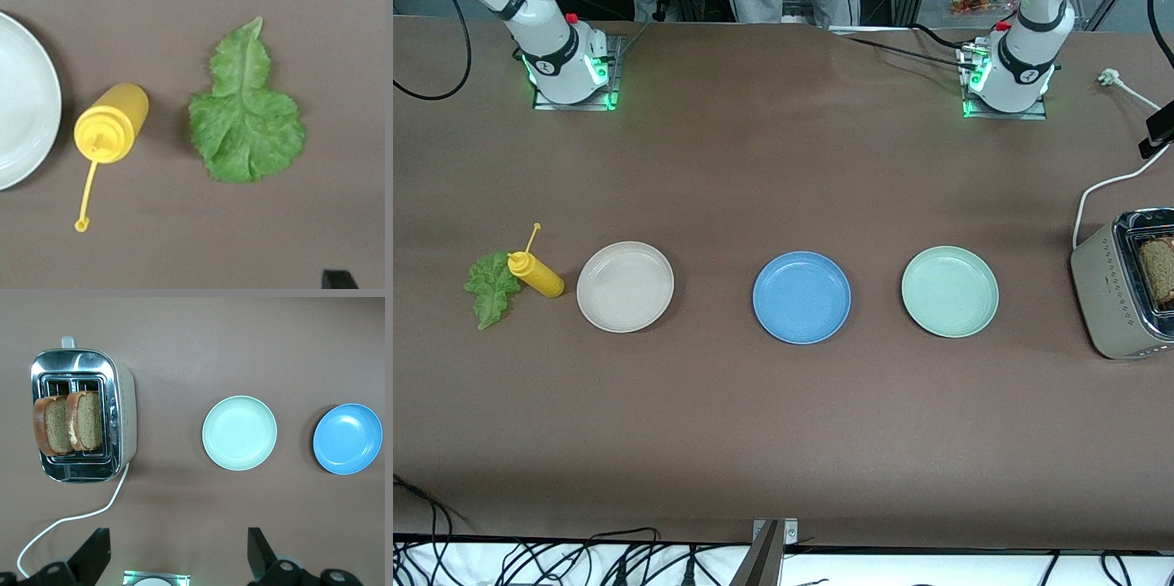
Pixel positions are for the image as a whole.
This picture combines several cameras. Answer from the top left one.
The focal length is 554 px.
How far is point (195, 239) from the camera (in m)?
0.600
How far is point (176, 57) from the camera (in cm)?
57.1
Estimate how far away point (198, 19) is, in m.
0.564
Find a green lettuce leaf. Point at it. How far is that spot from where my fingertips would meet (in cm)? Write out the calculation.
Where the fingertips would meet: pixel (165, 282), depth ≈ 16.4 cm
Green lettuce leaf: pixel (247, 115), depth ≈ 56.1 cm
Forward = object depth − fingertip depth = 56.1 − 16.4 = 39.7 cm
Right of the fingertips ≈ 5.7 cm
Down from the fingertips ≈ -2.5 cm
Straight-line distance = √(forward² + right² + down²) = √(39.7² + 5.7² + (-2.5)²) = 40.2 cm
